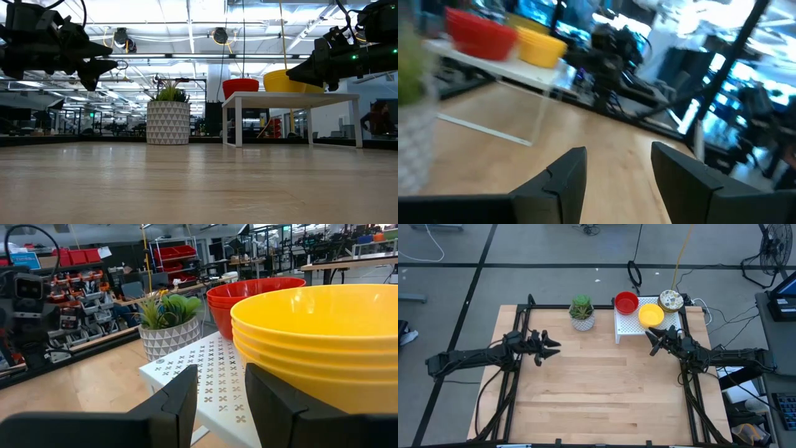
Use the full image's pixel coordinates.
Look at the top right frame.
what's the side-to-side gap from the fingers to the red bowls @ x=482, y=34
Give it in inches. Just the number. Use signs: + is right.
-8.0
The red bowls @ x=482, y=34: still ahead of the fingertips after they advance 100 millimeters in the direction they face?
yes
